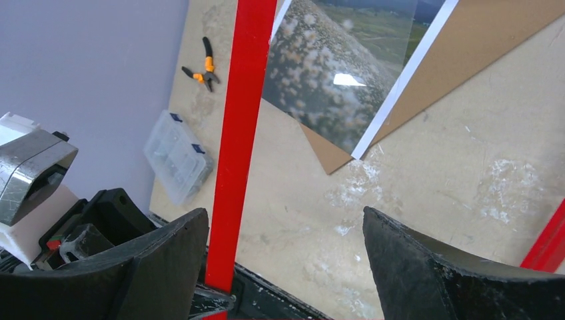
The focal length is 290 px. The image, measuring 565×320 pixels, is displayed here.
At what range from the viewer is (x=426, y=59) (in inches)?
15.71

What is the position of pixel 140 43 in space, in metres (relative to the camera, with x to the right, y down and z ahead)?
(-0.352, -0.287, 0.683)

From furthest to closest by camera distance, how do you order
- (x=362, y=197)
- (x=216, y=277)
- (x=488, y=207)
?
(x=362, y=197)
(x=488, y=207)
(x=216, y=277)

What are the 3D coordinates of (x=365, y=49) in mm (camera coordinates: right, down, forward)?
(122, -180, 451)

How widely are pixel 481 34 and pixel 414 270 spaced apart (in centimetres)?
39.9

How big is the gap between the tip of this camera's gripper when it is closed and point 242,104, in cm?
6.6

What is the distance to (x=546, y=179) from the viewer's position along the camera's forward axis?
1.054 ft

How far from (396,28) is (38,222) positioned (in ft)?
1.530

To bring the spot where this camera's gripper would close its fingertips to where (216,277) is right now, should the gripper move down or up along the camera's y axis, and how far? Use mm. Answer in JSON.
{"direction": "down", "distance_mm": 59}

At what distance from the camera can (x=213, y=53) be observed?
66.5 centimetres

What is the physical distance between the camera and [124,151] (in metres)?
0.708

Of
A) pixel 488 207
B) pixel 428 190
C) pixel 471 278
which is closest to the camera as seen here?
pixel 471 278

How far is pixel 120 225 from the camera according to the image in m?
0.217

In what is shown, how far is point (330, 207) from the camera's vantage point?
47.0 centimetres

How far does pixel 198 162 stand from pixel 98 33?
35.4 centimetres

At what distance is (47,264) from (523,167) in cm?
45.2

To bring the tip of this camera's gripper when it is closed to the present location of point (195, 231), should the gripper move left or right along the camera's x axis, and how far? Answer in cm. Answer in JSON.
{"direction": "left", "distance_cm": 3.8}

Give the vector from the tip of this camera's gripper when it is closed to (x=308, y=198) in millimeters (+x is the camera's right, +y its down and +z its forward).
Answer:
(38, 32, 347)

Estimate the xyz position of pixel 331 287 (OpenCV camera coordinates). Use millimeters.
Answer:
(70, 196, 460)

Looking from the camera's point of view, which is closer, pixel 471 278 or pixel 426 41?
pixel 471 278

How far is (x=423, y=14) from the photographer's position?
40.6cm

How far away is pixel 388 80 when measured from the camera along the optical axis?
42.7cm

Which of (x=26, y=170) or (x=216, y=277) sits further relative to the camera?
(x=216, y=277)

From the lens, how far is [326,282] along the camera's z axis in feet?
1.531

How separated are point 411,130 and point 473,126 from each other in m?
0.075

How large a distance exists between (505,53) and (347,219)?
299mm

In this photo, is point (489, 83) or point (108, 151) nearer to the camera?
point (489, 83)
